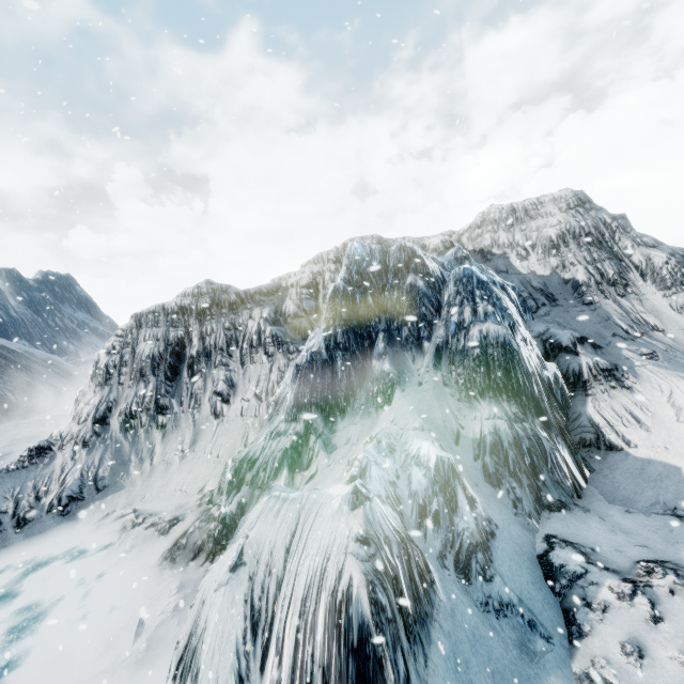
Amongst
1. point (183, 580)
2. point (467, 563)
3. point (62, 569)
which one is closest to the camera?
point (467, 563)

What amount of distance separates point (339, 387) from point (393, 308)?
2.70m

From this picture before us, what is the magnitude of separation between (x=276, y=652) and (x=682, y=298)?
10859 millimetres

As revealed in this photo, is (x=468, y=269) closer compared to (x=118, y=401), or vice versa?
(x=468, y=269)

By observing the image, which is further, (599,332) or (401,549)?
(599,332)

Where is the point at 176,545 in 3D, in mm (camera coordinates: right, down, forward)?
(-2789, 3439, 5777)

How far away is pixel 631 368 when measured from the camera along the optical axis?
6848mm

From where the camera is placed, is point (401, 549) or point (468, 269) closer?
point (401, 549)

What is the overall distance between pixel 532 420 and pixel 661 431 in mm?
1944

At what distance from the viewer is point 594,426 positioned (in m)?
5.98

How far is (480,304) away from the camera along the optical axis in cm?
779

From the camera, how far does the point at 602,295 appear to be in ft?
28.7

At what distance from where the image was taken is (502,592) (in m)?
3.68

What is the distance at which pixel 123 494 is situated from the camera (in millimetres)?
8141

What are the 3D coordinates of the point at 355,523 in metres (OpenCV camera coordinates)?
(0.14, 1.89, 3.57)

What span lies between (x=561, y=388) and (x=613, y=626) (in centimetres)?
428

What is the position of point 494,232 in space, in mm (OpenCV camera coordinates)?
(5093, -3664, 11438)

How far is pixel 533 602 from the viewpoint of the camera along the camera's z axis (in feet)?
11.8

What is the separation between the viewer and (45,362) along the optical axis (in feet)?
107

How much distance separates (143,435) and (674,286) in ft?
46.8

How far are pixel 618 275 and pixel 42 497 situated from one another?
15.2 meters

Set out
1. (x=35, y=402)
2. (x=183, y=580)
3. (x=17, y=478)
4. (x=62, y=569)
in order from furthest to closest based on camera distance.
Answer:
(x=35, y=402) > (x=17, y=478) > (x=62, y=569) > (x=183, y=580)

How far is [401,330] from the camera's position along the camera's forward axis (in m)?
8.31
